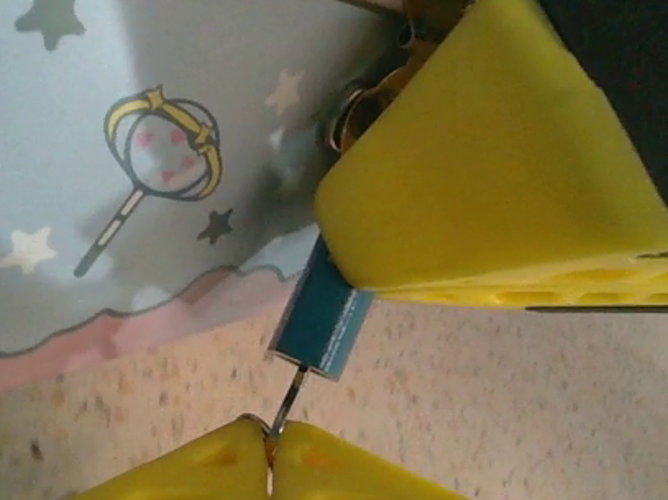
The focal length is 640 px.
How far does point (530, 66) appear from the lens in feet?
0.230

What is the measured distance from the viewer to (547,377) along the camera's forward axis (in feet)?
0.925

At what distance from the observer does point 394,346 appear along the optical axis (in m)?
0.222

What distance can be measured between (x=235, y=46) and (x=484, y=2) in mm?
29

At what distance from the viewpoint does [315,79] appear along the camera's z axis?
8.0cm

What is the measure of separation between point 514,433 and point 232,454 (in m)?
0.181

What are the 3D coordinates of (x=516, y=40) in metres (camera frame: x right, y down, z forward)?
(0.020, -0.023, 0.071)

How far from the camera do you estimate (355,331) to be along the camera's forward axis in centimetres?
8.7

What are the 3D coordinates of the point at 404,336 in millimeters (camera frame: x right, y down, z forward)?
(24, 30, 229)

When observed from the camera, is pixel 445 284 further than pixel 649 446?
No

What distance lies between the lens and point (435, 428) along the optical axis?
0.212 meters

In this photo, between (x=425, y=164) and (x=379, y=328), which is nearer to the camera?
(x=425, y=164)

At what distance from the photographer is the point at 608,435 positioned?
288 millimetres

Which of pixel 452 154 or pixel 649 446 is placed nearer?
pixel 452 154

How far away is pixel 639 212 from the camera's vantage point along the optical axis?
6.6cm

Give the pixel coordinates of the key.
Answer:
[289,404]

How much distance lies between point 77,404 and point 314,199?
83 mm

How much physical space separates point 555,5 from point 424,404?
164mm
